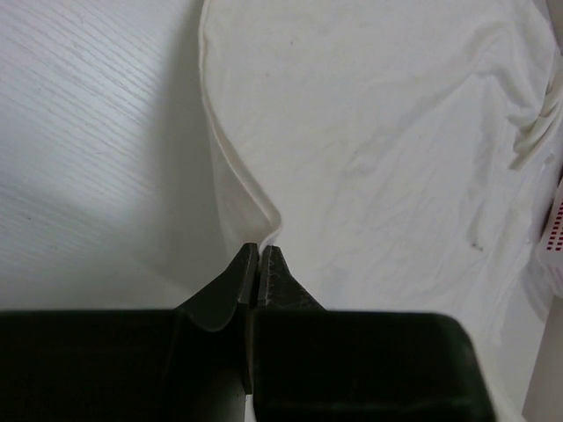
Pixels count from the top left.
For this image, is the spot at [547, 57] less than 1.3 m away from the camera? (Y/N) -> Y
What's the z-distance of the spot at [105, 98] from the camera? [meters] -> 0.175 m
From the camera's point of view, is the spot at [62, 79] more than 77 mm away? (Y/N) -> Y
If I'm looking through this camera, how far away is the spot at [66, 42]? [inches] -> 6.4 in
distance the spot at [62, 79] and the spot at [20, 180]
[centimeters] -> 5.2 cm
